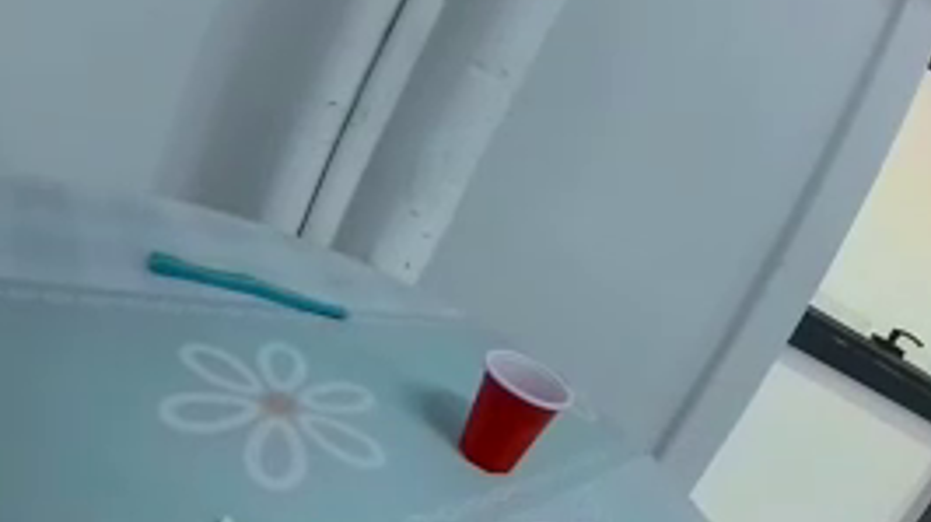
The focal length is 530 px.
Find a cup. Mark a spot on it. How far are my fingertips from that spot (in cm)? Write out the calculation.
Where the fingertips would meet: pixel (577, 521), depth ≈ 11.0 cm
Cup: pixel (516, 401), depth ≈ 37.7 cm
Ahead = object depth − fingertip depth = 37.7 − 11.0 = 26.7 cm
Right of the fingertips ≈ -2.6 cm
Down from the fingertips ≈ 3.6 cm
Distance = √(ahead² + right² + down²) = √(26.7² + (-2.6)² + 3.6²) = 27.1 cm
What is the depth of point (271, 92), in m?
0.800
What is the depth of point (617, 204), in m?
0.890
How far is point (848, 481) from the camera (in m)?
1.314
